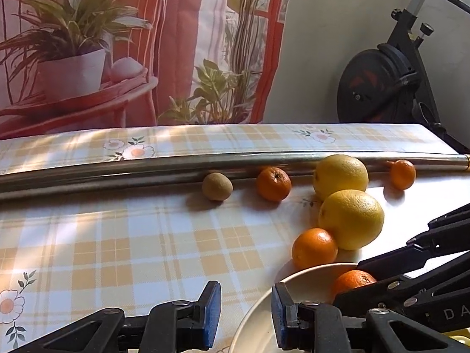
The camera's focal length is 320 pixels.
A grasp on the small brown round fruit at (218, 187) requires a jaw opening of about 0.028 meters.
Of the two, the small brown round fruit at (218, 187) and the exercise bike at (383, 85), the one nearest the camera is the small brown round fruit.
